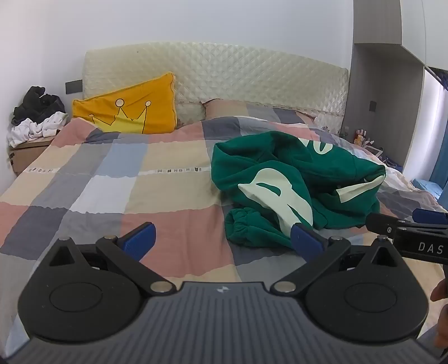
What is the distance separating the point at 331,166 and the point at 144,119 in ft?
2.913

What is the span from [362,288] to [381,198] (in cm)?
78.3

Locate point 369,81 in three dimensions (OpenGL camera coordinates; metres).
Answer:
(1.159, 0.738, -1.249)

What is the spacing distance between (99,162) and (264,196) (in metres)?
0.625

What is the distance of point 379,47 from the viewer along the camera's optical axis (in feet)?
3.027

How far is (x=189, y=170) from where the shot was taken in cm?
69.7

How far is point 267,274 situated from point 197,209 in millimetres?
238

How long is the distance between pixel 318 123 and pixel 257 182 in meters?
1.098

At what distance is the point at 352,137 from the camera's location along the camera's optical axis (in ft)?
4.708

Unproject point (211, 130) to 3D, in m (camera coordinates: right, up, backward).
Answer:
(-0.057, 0.198, -0.947)

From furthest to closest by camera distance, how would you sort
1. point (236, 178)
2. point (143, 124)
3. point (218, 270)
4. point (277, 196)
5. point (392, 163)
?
1. point (392, 163)
2. point (143, 124)
3. point (236, 178)
4. point (277, 196)
5. point (218, 270)

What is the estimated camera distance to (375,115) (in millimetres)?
1391

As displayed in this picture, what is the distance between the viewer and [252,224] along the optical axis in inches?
15.63

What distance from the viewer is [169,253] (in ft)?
1.225

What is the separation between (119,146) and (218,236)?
0.646m

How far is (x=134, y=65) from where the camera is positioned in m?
1.048

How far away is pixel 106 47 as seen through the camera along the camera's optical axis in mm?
1024

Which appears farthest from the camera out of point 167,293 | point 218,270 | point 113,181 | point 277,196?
point 113,181

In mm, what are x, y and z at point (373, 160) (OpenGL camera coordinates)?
(840, 82, -960)

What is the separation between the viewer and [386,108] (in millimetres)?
1257

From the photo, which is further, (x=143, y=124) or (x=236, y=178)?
(x=143, y=124)

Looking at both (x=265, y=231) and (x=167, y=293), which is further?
(x=265, y=231)

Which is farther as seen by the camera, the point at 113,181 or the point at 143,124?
the point at 143,124
